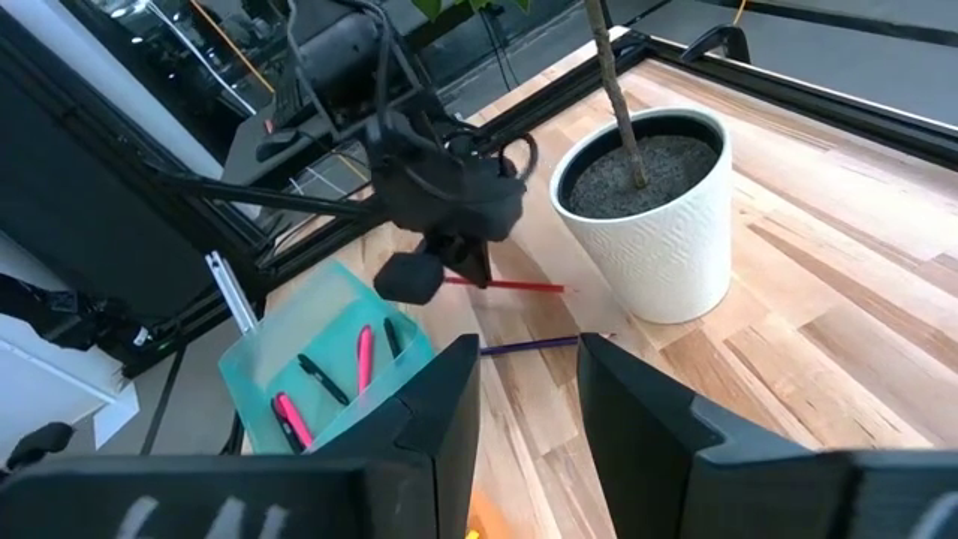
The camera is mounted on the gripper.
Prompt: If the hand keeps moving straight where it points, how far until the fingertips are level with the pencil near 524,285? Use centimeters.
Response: 39.5

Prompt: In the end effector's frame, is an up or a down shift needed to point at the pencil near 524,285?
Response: down

